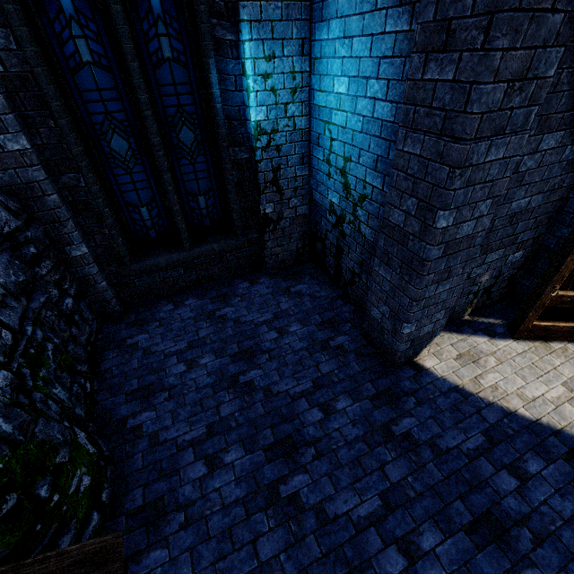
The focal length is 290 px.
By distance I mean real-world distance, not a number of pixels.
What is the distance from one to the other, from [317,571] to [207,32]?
6.04m

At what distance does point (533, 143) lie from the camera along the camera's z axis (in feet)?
10.1

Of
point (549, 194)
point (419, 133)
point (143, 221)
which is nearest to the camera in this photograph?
point (419, 133)

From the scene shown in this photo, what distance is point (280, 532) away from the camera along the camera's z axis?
280cm

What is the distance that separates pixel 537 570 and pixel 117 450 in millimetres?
4368

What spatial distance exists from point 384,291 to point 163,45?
4.48m

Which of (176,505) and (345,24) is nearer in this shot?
(176,505)

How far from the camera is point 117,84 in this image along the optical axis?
12.9 feet

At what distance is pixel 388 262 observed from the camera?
3549 mm

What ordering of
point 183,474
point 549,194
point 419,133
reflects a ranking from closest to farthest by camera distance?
point 419,133 → point 183,474 → point 549,194

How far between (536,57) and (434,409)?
3.61m

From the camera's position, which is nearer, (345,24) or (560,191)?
(345,24)

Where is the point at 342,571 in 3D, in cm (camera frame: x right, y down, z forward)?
(49, 255, 257)

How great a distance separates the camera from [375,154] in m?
3.65

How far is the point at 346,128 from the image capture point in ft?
13.2

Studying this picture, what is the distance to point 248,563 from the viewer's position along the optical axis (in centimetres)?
263

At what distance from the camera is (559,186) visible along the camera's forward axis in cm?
376

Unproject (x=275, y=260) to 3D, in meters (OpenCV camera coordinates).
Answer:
(-0.23, -0.55, 5.98)

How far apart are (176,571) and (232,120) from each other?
5.49m

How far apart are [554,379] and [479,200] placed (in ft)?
9.96

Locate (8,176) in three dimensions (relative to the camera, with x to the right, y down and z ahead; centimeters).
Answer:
(-343, -136, 354)

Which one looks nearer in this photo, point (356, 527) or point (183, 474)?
point (356, 527)

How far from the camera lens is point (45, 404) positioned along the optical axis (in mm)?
2889
